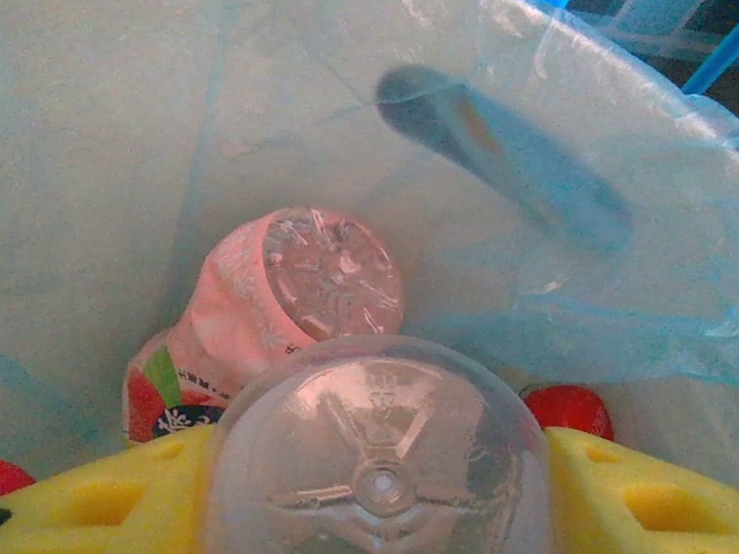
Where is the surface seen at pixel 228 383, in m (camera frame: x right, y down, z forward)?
(-0.049, 0.037, 0.179)

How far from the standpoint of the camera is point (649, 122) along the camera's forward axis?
11.8 cm

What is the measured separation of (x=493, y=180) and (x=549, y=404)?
0.234 ft

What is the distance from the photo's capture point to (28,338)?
0.607ft

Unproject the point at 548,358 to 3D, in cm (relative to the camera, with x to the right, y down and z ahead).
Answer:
(5.2, 2.3, 14.6)

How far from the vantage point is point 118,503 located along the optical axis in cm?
7.0

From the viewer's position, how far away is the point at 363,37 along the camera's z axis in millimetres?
141

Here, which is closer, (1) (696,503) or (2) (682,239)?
(1) (696,503)

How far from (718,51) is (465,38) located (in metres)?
0.227

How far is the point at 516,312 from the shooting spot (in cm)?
15.3

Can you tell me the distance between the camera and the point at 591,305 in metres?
0.133

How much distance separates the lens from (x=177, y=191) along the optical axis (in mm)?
178

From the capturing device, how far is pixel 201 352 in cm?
18.2

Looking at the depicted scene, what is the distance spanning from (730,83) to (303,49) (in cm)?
28.1

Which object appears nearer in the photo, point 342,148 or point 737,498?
point 737,498

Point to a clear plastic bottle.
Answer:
(374, 444)

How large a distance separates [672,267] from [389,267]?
0.090 m

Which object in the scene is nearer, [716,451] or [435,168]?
[716,451]
